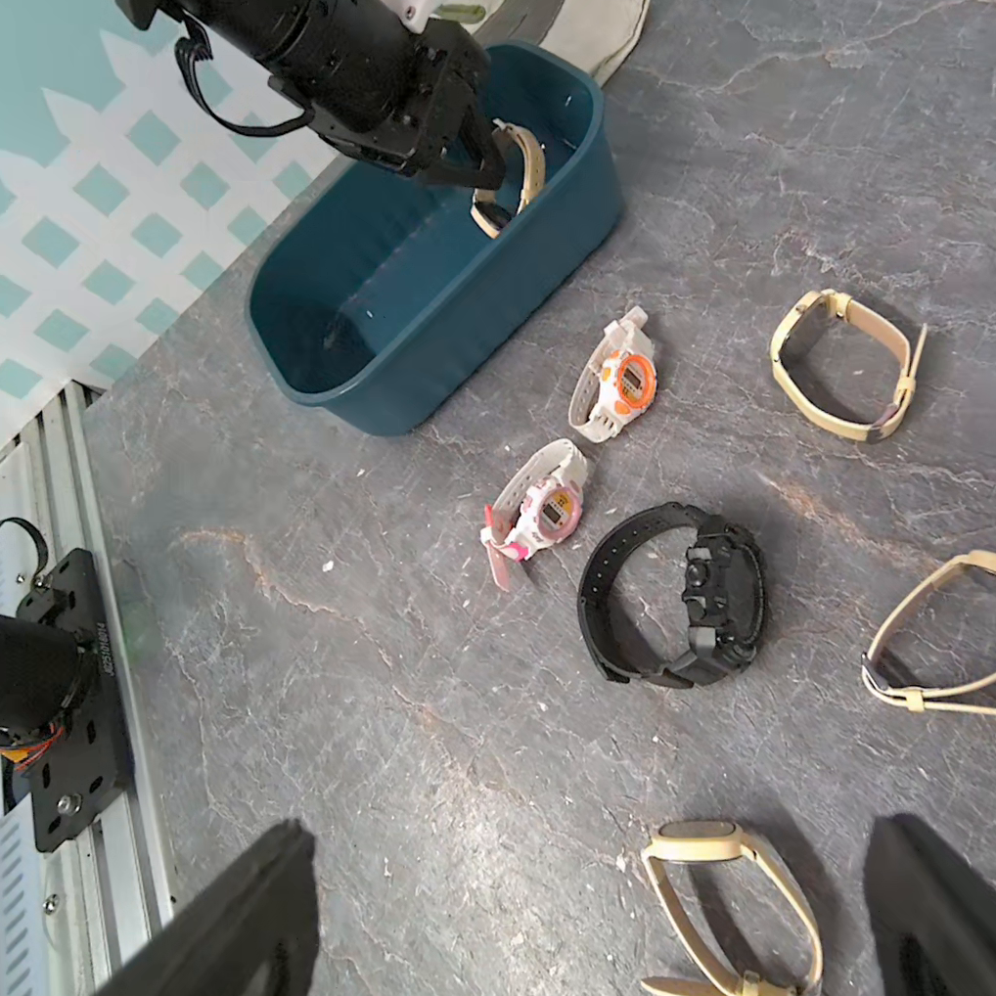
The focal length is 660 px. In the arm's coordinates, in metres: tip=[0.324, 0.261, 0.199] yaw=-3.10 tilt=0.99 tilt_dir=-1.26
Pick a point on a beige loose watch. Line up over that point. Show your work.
Beige loose watch: pixel (730, 927)
Where the gripper would land: (765, 870)
Offset right in the image ≈ -0.019 m
Offset up in the image ≈ -0.017 m
Image right, in the arm's axes = (cos(yaw), sin(yaw)) = (cos(-3.10), sin(-3.10)) = (-0.999, -0.042)
Image up, in the arm's axes = (-sin(yaw), cos(yaw)) = (0.042, -0.999)
Move = offset right * image right + offset up * image up = -0.019 * (-0.999, -0.042) + (-0.017) * (0.042, -0.999) = (0.018, 0.018) m
New position = tip + move = (0.324, 0.261) + (0.018, 0.018) = (0.342, 0.279) m
Length of the move = sqrt(0.018^2 + 0.018^2) = 0.025 m
Lined up to begin with (within 0.02 m)? 0.025 >= 0.02, so no
